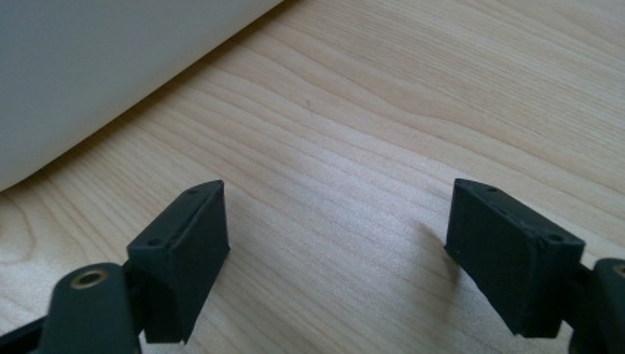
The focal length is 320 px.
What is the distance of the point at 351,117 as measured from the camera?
0.135 m

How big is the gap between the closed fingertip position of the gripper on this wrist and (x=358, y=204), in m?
0.009

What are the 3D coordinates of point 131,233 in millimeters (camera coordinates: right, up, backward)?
(-60, -19, -106)

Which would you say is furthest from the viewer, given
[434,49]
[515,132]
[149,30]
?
[434,49]

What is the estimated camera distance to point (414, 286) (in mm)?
102

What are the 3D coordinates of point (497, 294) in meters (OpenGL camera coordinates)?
(0.043, -0.027, -0.073)

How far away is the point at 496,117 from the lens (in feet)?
0.455

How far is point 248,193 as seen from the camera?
116 mm

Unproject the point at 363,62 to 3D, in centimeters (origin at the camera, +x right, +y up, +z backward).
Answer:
(2.4, 5.4, -15.2)

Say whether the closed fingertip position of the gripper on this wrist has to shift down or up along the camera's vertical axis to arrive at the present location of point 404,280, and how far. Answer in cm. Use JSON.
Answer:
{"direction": "down", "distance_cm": 2.7}

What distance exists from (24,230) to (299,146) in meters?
0.098

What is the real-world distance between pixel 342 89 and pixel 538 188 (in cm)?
8.8

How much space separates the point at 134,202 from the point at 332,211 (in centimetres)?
7.0

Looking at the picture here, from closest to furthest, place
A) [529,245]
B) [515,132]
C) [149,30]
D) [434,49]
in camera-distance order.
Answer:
[529,245] < [149,30] < [515,132] < [434,49]

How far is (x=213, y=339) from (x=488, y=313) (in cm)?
8.3

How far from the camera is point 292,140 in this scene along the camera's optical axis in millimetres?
128

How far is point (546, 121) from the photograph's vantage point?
0.139m

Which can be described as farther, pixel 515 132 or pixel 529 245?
pixel 515 132

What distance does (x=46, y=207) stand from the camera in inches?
4.32

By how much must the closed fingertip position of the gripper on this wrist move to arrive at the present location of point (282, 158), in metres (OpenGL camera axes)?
(-0.020, 0.014, -0.012)

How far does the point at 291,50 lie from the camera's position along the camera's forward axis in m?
0.154

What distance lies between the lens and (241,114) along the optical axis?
0.134 m

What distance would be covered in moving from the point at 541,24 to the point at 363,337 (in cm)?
18.7

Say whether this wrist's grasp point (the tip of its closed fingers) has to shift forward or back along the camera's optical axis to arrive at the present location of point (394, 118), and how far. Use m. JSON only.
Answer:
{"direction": "forward", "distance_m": 0.024}

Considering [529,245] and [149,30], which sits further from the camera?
[149,30]

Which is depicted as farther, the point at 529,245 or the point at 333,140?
the point at 333,140

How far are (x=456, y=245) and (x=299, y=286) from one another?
0.158 feet
